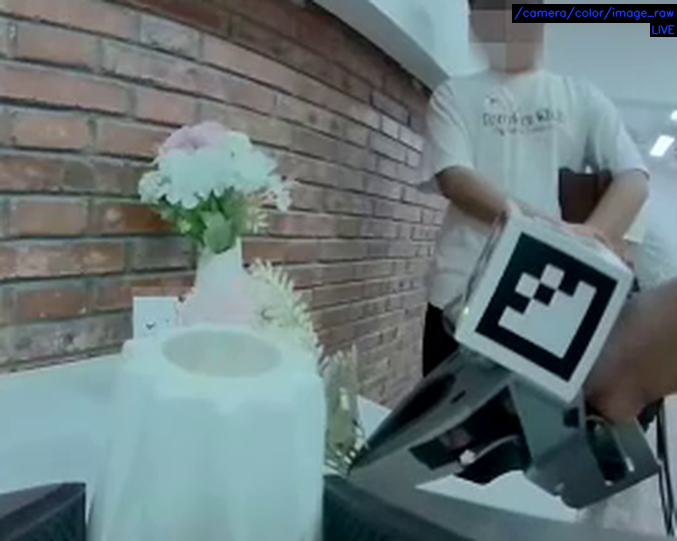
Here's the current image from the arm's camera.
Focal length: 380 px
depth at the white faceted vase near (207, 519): 6.6 centimetres
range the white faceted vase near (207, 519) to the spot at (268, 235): 70.5 centimetres
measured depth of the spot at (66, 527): 5.8 centimetres
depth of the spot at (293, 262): 83.2 centimetres
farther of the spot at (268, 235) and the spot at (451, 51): the spot at (451, 51)
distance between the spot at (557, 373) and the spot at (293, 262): 69.5 centimetres
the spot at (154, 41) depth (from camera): 48.4 centimetres
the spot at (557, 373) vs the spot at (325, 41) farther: the spot at (325, 41)
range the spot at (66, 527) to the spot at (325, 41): 95.1 centimetres
